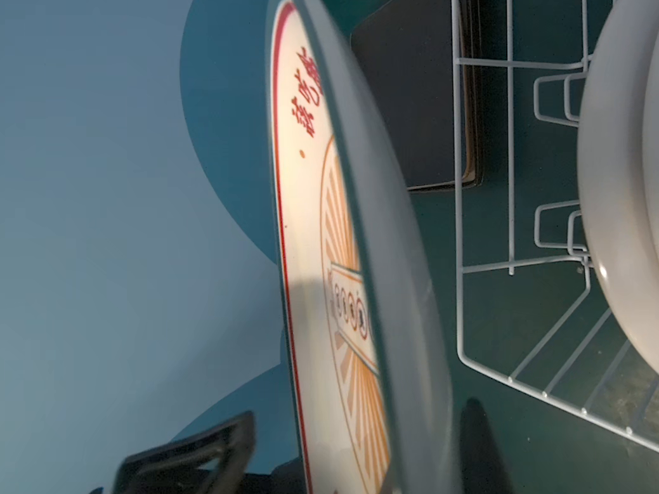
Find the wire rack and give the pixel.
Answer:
(465, 163)

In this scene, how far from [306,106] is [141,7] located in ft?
2.17

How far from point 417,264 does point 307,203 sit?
0.345 ft

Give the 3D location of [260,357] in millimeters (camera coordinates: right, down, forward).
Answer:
(-105, 174, 834)

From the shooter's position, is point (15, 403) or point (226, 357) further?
point (226, 357)

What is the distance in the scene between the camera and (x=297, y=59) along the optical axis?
13.6 cm

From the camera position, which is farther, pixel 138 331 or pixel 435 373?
pixel 138 331

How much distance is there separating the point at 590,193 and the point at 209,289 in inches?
27.80

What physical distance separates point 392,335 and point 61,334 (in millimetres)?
734

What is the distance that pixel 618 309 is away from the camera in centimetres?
14.1

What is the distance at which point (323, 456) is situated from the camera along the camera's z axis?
20.3 cm

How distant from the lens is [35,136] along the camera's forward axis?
65.7 centimetres

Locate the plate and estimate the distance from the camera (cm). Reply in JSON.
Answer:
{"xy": [337, 293], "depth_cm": 16.4}

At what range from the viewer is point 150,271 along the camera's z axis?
2.426 feet

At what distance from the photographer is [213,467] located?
0.21m

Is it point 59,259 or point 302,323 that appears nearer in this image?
point 302,323

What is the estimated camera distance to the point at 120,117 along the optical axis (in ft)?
2.27

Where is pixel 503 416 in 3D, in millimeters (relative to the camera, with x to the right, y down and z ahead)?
(180, 162, 434)

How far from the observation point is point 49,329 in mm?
700
